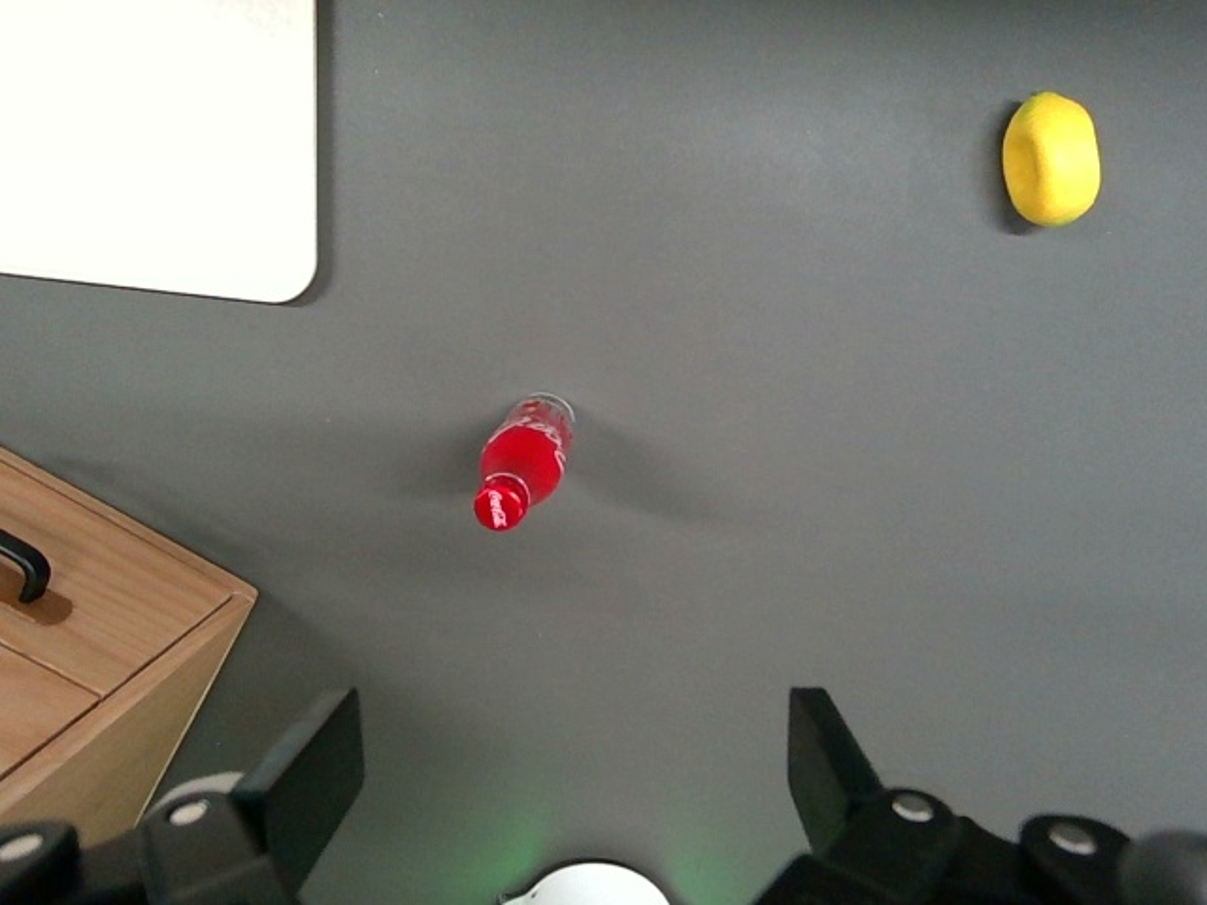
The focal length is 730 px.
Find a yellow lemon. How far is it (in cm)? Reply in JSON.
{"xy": [1049, 159], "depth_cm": 47.1}
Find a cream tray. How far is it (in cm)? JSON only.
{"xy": [151, 142], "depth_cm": 52.2}
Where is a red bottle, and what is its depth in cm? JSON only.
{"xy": [519, 462], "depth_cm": 42.9}
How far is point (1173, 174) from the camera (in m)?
0.52
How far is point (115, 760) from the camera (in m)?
0.50
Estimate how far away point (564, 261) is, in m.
0.54
